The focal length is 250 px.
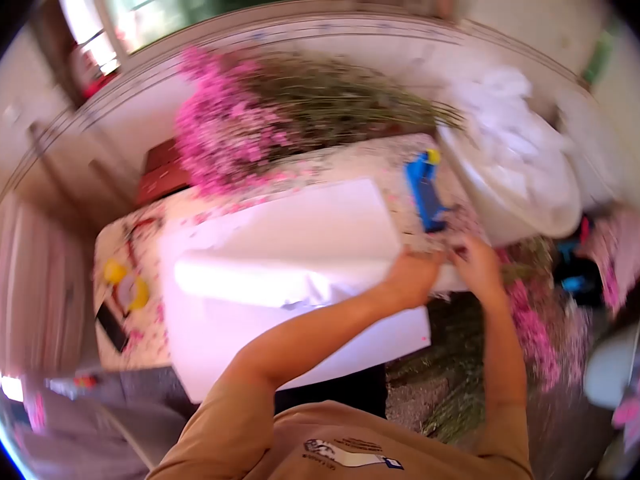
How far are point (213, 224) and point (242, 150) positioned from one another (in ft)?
0.649

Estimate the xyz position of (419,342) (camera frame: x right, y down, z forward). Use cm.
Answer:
(22.3, 22.8, 48.5)

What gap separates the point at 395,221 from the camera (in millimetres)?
598

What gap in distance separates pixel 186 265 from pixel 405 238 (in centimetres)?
54.1

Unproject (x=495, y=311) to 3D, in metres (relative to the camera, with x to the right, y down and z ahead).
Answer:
(0.283, 0.114, 0.313)

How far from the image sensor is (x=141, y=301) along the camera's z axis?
523mm

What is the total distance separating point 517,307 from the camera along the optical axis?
0.896 meters

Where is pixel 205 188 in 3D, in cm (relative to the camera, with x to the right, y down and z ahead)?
(-31.0, -14.1, 61.1)

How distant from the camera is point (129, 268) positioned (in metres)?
0.554

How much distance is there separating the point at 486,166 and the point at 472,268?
1.569 feet

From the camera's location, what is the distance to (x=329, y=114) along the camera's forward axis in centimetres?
60.7

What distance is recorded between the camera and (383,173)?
0.653 meters

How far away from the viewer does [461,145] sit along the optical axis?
0.658 m

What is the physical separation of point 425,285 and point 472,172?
491mm

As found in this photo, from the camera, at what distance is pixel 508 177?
2.036 ft

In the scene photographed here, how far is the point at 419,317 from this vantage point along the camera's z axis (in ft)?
1.596

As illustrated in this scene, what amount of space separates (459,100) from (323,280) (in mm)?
1003

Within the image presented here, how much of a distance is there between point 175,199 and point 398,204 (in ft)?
2.073
